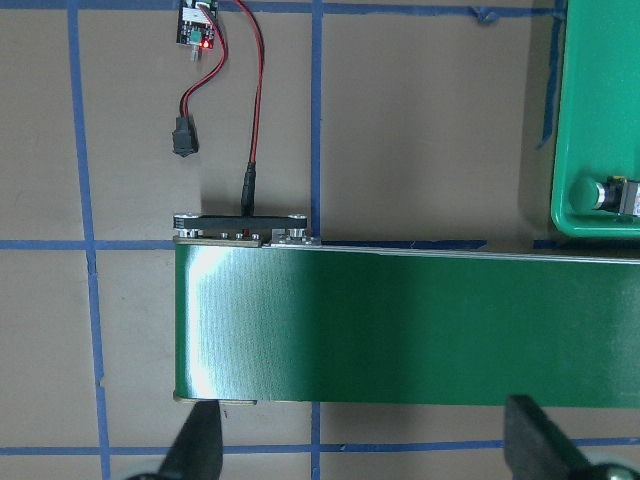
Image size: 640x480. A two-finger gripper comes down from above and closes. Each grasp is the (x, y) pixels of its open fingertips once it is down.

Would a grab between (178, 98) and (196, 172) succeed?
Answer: Yes

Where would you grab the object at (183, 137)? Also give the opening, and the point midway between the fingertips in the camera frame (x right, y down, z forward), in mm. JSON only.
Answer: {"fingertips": [[164, 136], [206, 135]], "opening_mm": 43, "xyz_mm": [-140, -108, 474]}

